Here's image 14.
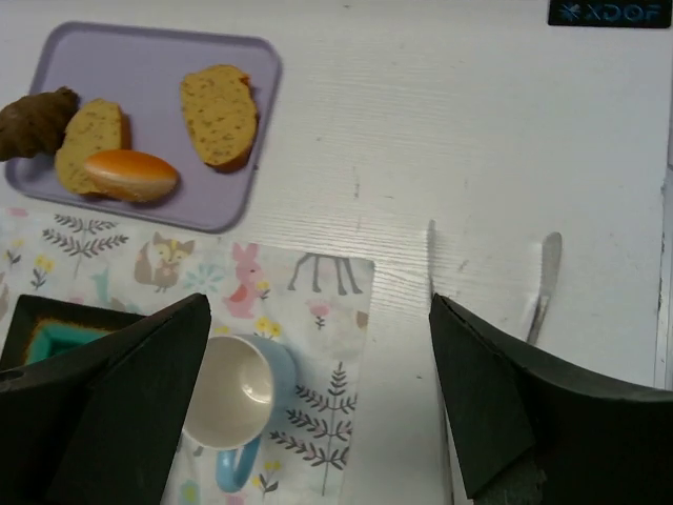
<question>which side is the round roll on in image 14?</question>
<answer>Left.</answer>
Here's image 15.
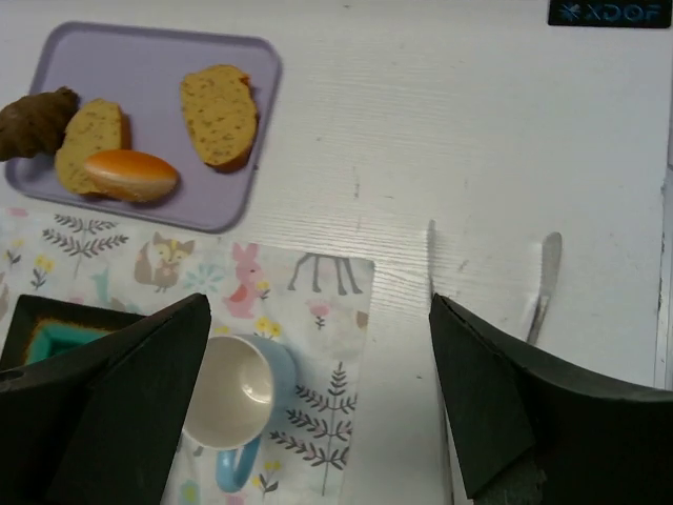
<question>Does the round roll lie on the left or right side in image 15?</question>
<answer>Left.</answer>
